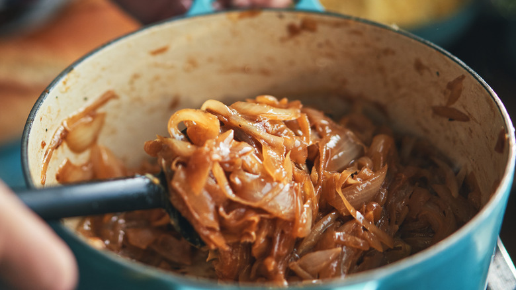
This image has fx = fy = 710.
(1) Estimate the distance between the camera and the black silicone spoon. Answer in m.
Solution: 0.316m.
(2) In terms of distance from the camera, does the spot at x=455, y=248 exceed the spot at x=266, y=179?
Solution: Nope.
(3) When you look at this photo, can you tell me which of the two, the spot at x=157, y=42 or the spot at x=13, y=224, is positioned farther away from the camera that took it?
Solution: The spot at x=157, y=42.
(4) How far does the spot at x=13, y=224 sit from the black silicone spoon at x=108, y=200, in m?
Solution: 0.062m.
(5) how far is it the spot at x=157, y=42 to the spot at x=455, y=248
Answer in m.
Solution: 0.219m.
